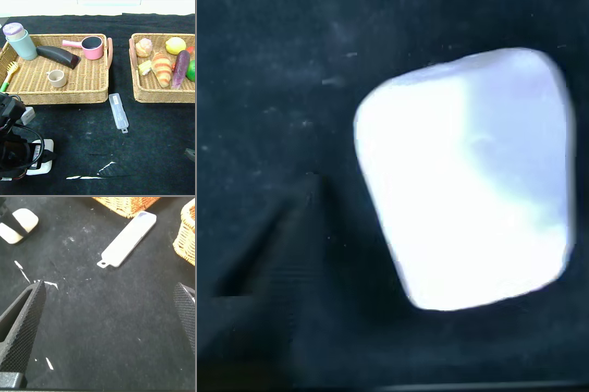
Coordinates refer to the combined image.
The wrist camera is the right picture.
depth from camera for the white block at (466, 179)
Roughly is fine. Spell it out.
one hundred three millimetres
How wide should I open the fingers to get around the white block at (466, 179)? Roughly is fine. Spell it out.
sixty-three millimetres
